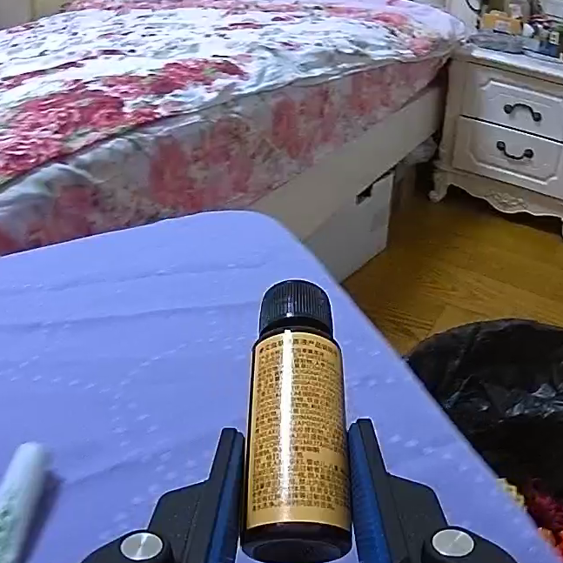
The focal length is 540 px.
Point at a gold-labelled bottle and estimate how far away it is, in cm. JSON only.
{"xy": [298, 474], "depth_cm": 10.1}
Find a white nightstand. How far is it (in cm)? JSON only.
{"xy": [521, 133], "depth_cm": 152.6}
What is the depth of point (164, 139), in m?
0.659
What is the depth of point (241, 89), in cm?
77.8
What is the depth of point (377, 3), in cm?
143.6
